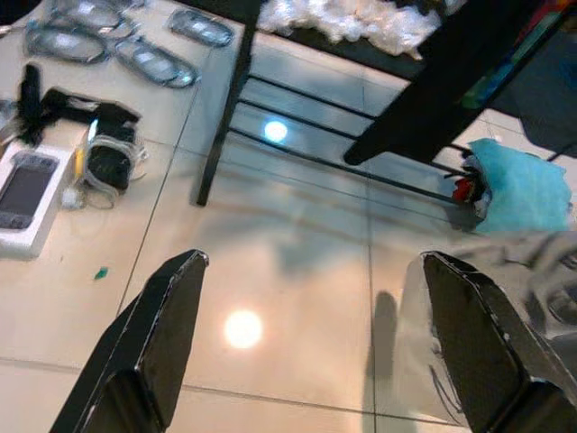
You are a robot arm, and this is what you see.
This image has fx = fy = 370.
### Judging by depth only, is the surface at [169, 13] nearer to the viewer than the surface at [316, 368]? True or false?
False

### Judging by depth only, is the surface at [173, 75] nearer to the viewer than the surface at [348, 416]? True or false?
False

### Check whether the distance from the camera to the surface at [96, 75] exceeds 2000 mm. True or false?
False

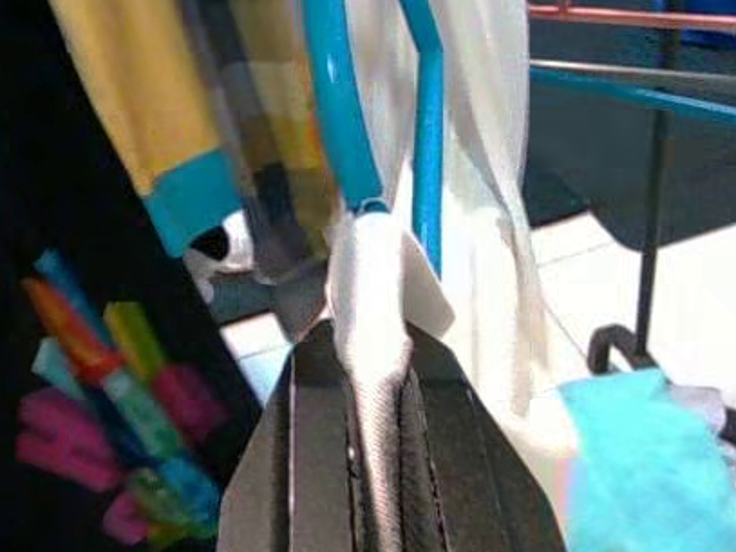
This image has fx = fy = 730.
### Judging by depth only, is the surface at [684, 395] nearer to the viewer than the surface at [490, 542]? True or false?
False

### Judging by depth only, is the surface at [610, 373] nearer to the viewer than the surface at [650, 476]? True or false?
False

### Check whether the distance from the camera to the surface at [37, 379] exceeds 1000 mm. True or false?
False

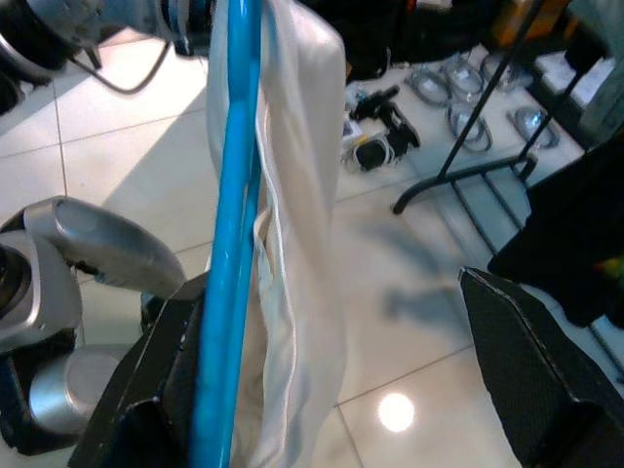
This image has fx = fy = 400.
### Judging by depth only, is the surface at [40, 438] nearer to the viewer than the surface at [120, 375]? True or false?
False

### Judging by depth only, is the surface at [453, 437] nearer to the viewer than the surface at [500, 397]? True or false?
False

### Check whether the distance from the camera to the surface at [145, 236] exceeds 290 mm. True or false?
True

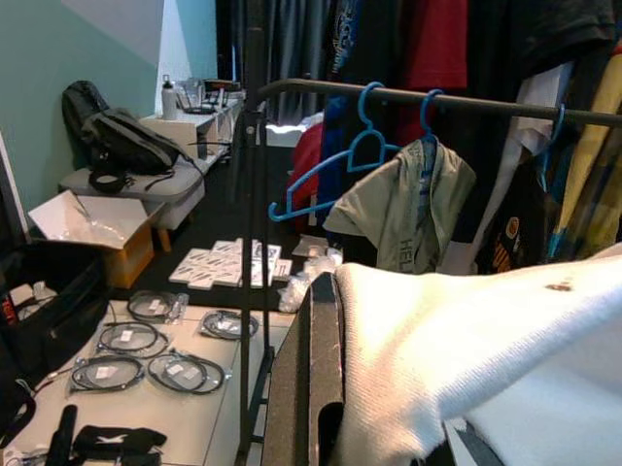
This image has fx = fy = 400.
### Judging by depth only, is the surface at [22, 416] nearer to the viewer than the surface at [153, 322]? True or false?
True

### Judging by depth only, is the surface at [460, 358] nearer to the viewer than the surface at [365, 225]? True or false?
True

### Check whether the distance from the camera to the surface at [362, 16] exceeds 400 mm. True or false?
True

